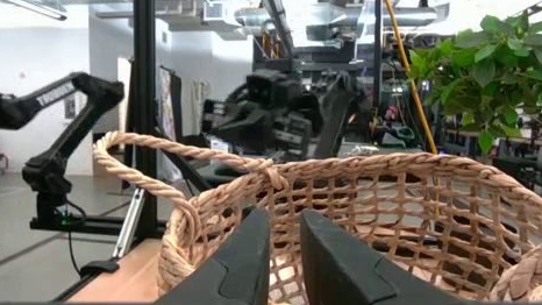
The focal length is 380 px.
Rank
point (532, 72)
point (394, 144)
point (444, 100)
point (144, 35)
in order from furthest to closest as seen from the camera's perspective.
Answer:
1. point (394, 144)
2. point (144, 35)
3. point (444, 100)
4. point (532, 72)

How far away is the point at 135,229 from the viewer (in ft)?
2.505

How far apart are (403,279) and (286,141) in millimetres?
495

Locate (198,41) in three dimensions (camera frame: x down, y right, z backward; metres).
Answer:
(-1.565, -1.031, -5.307)

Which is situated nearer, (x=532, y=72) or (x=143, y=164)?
(x=532, y=72)

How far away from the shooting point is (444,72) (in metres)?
0.620

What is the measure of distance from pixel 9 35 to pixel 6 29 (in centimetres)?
8.9

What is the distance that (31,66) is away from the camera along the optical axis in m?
5.205

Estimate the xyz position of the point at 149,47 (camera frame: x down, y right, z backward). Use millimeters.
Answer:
(-207, -240, -735)

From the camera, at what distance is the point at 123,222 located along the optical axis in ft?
2.648

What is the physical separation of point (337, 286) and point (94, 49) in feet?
20.087

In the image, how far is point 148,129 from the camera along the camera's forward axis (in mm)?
740

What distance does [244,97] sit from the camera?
23.17 inches

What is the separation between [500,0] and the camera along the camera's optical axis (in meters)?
4.705

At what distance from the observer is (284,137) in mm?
560

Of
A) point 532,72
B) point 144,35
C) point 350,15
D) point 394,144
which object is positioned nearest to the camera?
point 532,72

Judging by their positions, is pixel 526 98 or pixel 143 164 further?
pixel 143 164

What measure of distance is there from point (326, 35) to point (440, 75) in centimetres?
494.3

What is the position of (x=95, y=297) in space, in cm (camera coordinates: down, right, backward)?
(21.1, -25.6, -53.3)

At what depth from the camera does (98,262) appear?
638mm

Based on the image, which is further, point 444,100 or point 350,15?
point 350,15

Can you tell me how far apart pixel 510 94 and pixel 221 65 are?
5.076 metres

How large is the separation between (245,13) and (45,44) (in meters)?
2.876
